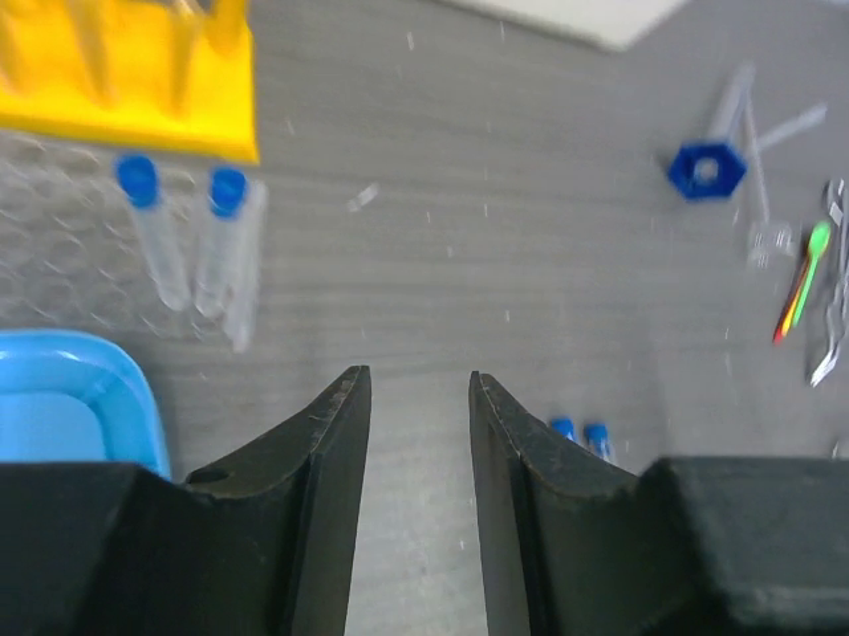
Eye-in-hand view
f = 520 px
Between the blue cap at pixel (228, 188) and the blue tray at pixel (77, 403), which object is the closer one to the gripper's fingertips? blue cap
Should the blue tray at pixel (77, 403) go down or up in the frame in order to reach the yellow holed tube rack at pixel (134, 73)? up
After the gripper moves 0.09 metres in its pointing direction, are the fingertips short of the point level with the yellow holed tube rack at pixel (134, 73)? yes
